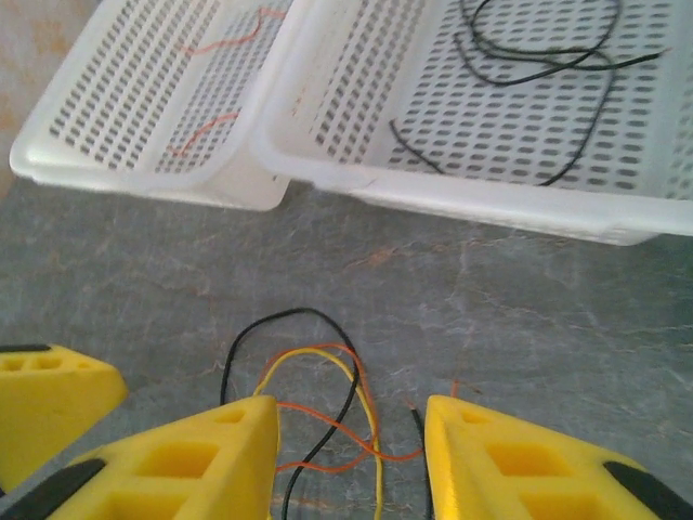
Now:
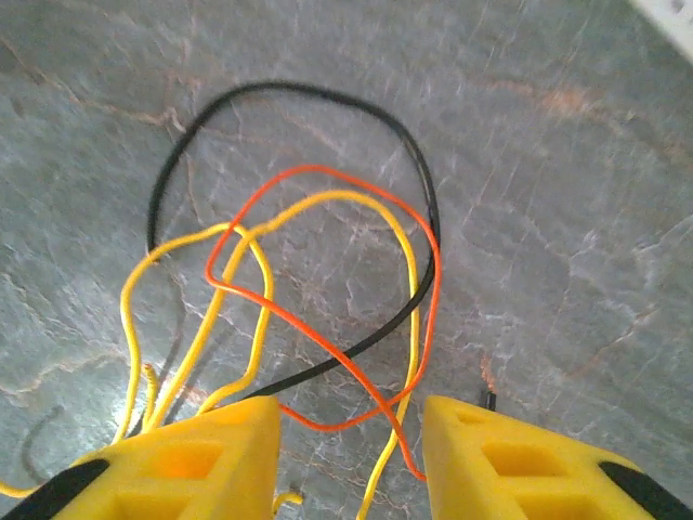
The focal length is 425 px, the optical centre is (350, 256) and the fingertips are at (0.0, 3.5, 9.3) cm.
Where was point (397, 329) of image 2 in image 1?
[356, 405]
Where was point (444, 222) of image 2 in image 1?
[353, 340]
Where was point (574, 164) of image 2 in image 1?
[396, 279]
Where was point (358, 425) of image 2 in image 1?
[361, 467]
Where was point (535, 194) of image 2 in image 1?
[387, 303]
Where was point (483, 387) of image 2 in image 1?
[412, 410]
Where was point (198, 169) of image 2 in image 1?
[237, 381]
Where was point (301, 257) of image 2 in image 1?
[297, 395]
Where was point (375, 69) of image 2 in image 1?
[293, 293]
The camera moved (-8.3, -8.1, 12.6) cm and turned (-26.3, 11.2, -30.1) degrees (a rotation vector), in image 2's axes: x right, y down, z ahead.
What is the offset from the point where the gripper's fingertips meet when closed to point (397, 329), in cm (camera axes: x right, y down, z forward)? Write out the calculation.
In image 1: (356, 405)
Lens distortion: small
Corrected for the turn = (356, 405) rotated by (26.3, -11.2, 30.1) degrees = (252, 175)
Disparity in y = 175 - 329 = -154 px
Pixels from centre = 175 - 256 = -81 px
Depth = (focal length × move down - pixels from centre × move ahead) / disparity = (425 × (-8.1) - (-81) × 12.6) / (-154) = (-3442.5 - (-1020.6)) / (-154) = -2421.9 / (-154) = 15.7 cm
Right of the camera = (x - centre x) × depth / focal length = (397 - 350) × 15.7 / 425 = 1.7 cm
Down from the camera = (y - centre y) × depth / focal length = (329 - 256) × 15.7 / 425 = 2.7 cm
From the fingertips = (right, down, depth) - fingertips = (1.7, 2.7, 15.7) - (0.0, 3.5, 9.3) = (1.7, -0.8, 6.4) cm
Between the fingers? no
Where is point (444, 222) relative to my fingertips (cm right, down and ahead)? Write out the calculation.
In image 1: (353, 340)
Lens distortion: small
Corrected for the turn = (353, 340) rotated by (26.3, -11.2, 30.1) degrees = (278, 116)
Disparity in x = 278 - 444 = -166 px
Pixels from centre = 278 - 350 = -72 px
Depth = (focal length × move right - pixels from centre × move ahead) / disparity = (425 × (-8.3) - (-72) × 12.6) / (-166) = (-3527.5 - (-907.2)) / (-166) = -2620.3 / (-166) = 15.8 cm
Right of the camera = (x - centre x) × depth / focal length = (444 - 350) × 15.8 / 425 = 3.5 cm
Down from the camera = (y - centre y) × depth / focal length = (222 - 256) × 15.8 / 425 = -1.3 cm
From the fingertips = (right, down, depth) - fingertips = (3.5, -1.3, 15.8) - (0.0, 3.5, 9.3) = (3.5, -4.8, 6.5) cm
Between the fingers? no
